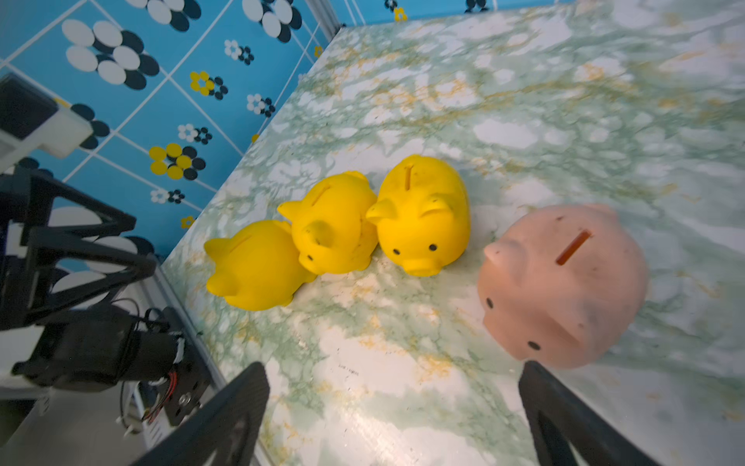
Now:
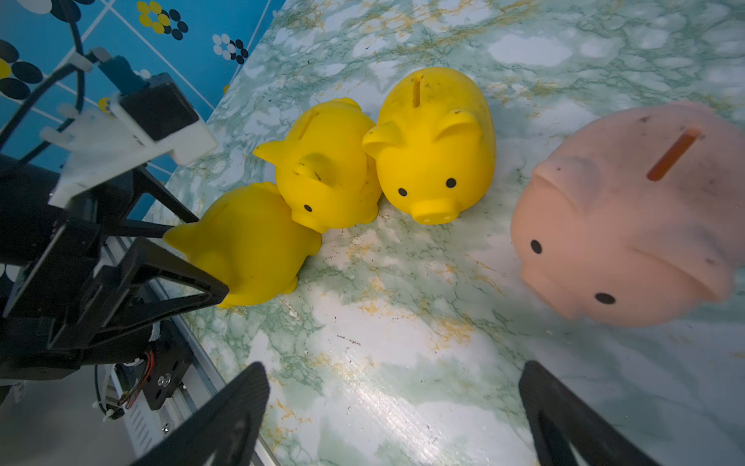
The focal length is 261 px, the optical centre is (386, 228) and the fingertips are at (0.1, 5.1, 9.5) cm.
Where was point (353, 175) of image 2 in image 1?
[351, 239]
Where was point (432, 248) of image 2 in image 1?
[421, 293]
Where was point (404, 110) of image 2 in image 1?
[398, 191]
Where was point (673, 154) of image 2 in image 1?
[572, 247]
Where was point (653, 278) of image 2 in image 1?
[559, 333]
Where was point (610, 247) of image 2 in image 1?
[533, 309]
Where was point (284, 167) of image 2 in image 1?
[298, 225]
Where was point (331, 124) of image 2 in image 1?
[340, 196]
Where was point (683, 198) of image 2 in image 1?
[576, 279]
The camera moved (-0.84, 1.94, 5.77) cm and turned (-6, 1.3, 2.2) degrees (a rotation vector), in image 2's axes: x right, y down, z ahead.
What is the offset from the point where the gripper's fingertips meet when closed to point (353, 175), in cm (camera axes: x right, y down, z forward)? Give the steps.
In image 1: (351, 239)
Lens distortion: small, but non-square pixels can throw off triangulation
Depth by eye: about 22.7 cm
Right of the camera: about -2.9 cm
Down from the camera: about -4.3 cm
From the fingertips = (right, down, depth) - fingertips = (-2.9, -4.3, 22.7) - (0.1, 5.1, 9.5) = (-3.0, -9.4, 13.2) cm
Would the fingertips close on that exact spot? no
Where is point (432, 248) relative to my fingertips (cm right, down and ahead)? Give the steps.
In image 1: (421, 293)
Lens distortion: small
Corrected for the turn = (421, 293) rotated by (6, -1.3, -2.2) degrees = (416, 263)
Parallax in x = 416 - 432 = -16 px
Pixels from centre = 416 - 386 = 30 px
Depth = (focal length * move right - pixels from centre * move ahead) / parallax = (261 * (-0.84) - 30 * 5.77) / (-16) = (-219.24 - 173.1) / (-16) = -392.34 / (-16) = 24.5 cm
Right of the camera = (x - centre x) * depth / focal length = (432 - 386) * 24.5 / 261 = 4.3 cm
Down from the camera = (y - centre y) * depth / focal length = (248 - 228) * 24.5 / 261 = 1.9 cm
From the fingertips = (right, down, depth) - fingertips = (4.3, 1.9, 24.5) - (0.1, 5.1, 9.5) = (4.2, -3.2, 15.0) cm
Would the fingertips close on that exact spot? no
